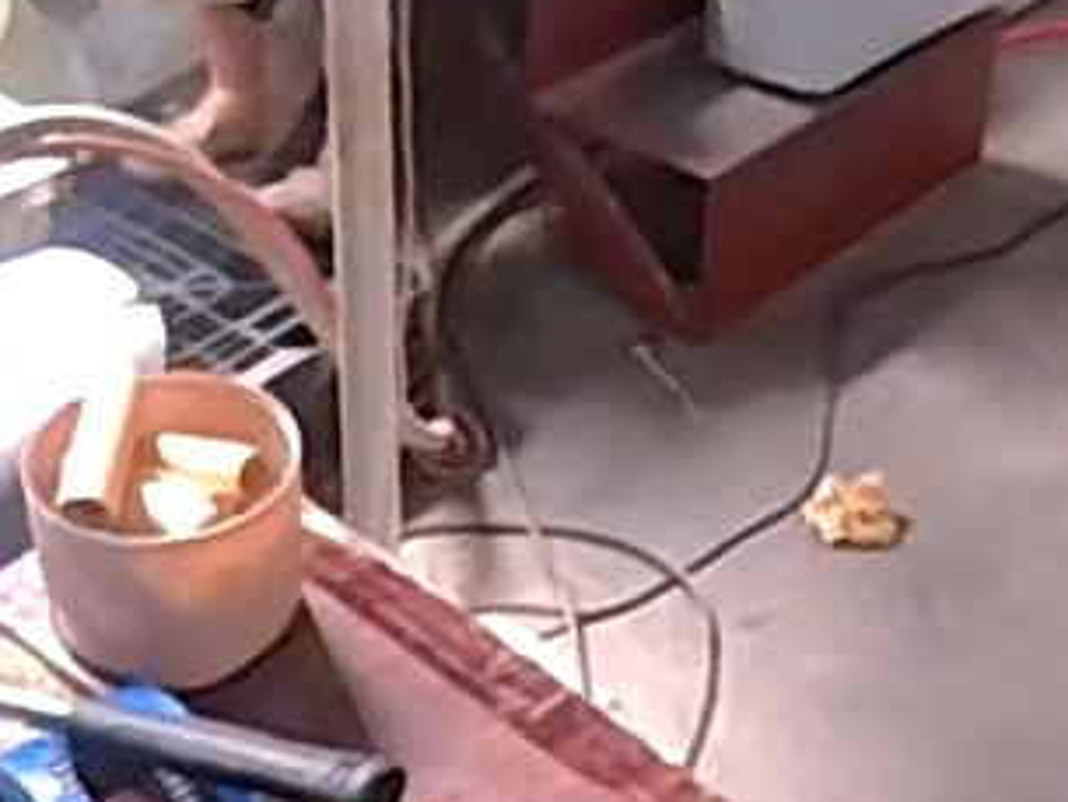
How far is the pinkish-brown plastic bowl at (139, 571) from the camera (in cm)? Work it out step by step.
Edges: (171, 370), (171, 693)
True size ≈ 12.6 cm
Size in the image = 693 - 370 = 323 px
Focal length ≈ 2040 px
Depth = focal length × true size / size in the image = 2040 × 12.6 / 323 = 79.6 cm
